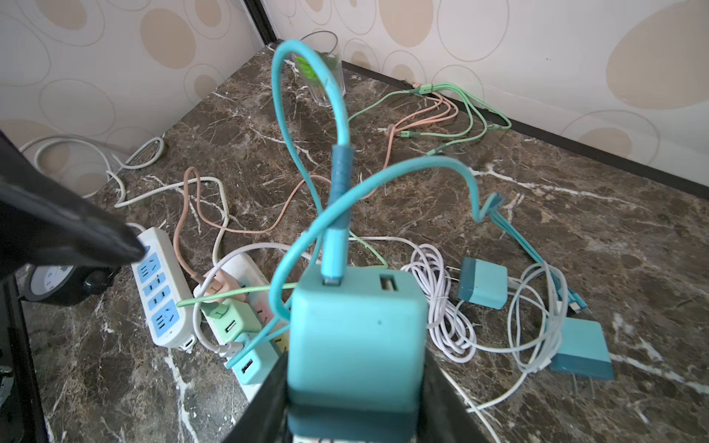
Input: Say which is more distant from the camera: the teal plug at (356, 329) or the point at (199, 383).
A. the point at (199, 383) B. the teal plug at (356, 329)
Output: A
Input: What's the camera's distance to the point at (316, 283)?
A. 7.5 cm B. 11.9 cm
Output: A
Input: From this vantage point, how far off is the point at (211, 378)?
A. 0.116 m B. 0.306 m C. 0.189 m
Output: B
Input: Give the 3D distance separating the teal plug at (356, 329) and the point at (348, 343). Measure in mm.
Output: 5 mm.
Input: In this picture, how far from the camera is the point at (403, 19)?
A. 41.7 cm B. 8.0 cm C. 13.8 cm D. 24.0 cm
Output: A
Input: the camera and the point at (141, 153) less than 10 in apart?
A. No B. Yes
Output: A
